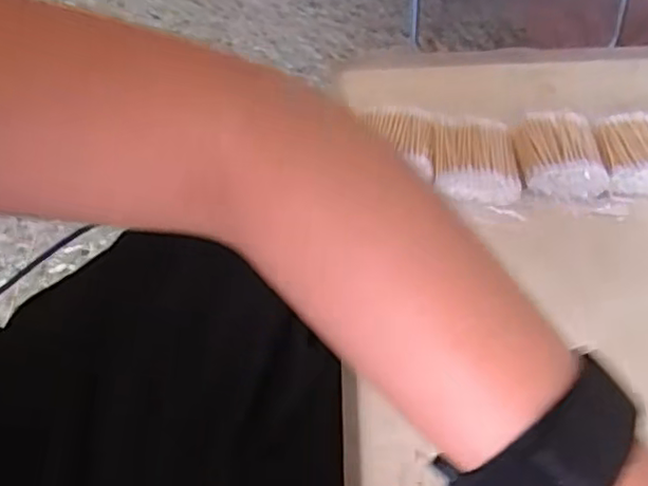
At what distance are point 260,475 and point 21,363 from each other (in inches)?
7.00

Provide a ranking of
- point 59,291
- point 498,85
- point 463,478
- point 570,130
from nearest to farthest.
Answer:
point 463,478
point 59,291
point 570,130
point 498,85

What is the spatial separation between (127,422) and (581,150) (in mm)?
388

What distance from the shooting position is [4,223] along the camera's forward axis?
1.040m

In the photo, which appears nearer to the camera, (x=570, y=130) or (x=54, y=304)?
(x=54, y=304)

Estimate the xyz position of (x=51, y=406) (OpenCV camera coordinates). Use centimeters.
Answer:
(-18.2, 10.9, 44.1)

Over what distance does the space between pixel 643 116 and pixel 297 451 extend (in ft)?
1.216

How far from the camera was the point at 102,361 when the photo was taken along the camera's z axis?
0.441m

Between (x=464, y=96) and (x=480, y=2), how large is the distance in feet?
3.177

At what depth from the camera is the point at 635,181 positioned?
0.488 metres

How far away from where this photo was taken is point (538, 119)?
526 mm

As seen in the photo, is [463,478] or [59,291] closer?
[463,478]

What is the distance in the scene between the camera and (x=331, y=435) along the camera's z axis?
17.39 inches

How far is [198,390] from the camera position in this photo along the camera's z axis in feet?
1.443

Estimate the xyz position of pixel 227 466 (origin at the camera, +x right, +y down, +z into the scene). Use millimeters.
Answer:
(-66, 153, 453)

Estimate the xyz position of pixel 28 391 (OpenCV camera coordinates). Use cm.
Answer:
(-19.6, 9.8, 43.8)

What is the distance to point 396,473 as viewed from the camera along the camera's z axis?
379 mm

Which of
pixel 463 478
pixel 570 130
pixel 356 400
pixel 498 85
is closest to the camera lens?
pixel 463 478

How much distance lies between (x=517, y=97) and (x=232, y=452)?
39.5 centimetres

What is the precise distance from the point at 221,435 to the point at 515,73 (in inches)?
16.31

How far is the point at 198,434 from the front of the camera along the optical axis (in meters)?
0.443

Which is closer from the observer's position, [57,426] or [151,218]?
[151,218]

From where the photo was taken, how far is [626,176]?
0.487 m
